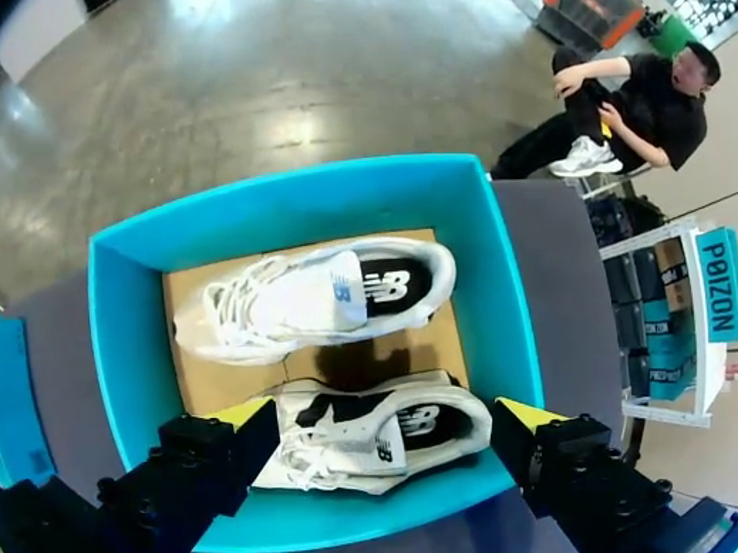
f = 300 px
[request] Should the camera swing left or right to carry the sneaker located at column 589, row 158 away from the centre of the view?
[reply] Left.
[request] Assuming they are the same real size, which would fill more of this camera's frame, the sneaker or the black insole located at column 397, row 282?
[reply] The black insole.
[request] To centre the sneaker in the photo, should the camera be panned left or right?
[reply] Right.
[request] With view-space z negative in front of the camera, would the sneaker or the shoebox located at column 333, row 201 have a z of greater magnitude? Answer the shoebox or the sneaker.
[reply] The sneaker.
